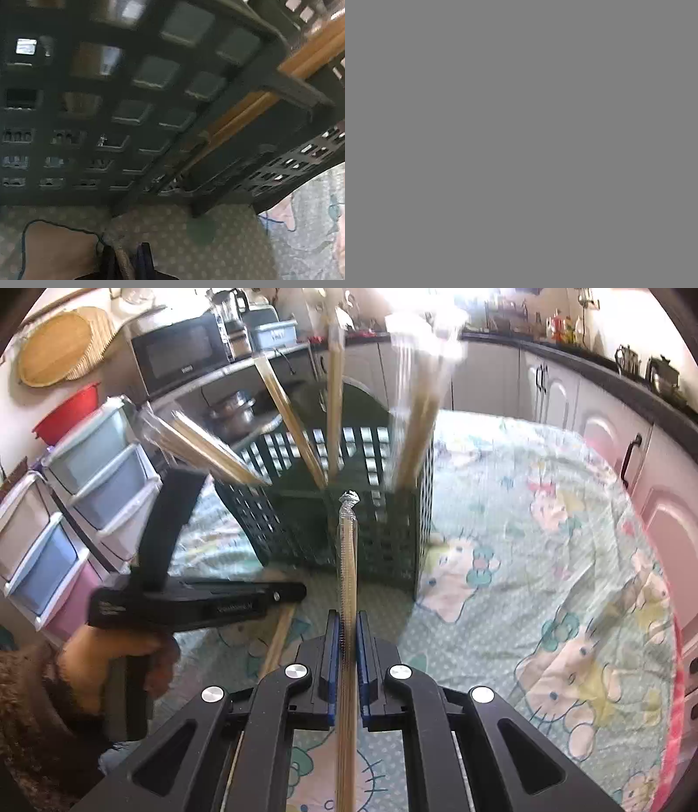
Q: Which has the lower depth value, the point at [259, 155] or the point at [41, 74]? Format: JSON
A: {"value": "point at [41, 74]"}
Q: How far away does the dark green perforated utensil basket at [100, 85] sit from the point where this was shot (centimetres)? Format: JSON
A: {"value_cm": 6.0}
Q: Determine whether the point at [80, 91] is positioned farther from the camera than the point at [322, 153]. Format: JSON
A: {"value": false}
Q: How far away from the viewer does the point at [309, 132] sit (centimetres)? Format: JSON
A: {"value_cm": 10.1}
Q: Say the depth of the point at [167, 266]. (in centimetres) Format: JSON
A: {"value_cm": 12.2}
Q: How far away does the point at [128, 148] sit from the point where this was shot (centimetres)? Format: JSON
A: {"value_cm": 8.6}
